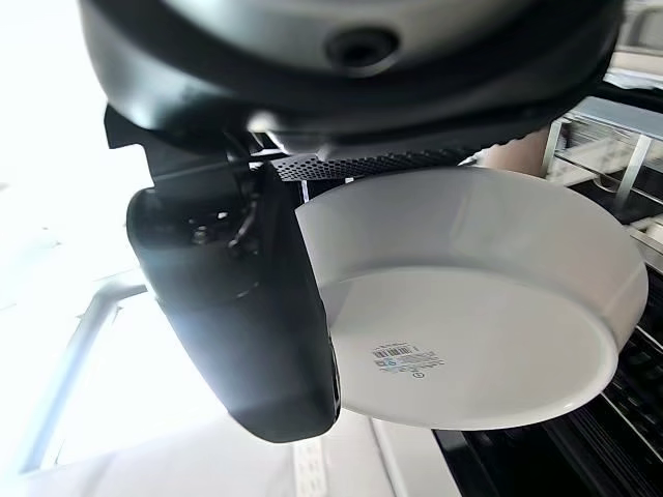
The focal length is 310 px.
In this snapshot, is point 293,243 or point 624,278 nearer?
point 293,243

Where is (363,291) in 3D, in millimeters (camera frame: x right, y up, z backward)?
(11, -11, -114)

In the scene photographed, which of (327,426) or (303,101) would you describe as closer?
(303,101)

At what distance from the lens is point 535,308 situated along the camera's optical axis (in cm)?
10.5

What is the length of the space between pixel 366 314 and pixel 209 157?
9.0 centimetres

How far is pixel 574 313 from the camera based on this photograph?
104 mm

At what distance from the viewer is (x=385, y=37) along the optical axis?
1.60 inches

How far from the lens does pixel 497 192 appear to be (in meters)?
0.102

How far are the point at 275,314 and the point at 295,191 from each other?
0.296ft

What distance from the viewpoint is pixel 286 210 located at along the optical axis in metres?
0.064

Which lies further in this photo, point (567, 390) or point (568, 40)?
point (567, 390)

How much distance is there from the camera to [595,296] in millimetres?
103

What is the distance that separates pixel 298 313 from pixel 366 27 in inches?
1.94

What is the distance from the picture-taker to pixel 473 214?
0.330ft

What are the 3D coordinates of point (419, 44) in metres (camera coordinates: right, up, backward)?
(0.012, 0.029, -0.042)

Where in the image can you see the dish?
(487,331)

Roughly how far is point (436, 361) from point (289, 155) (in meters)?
0.119

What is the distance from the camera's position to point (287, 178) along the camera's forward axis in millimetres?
136
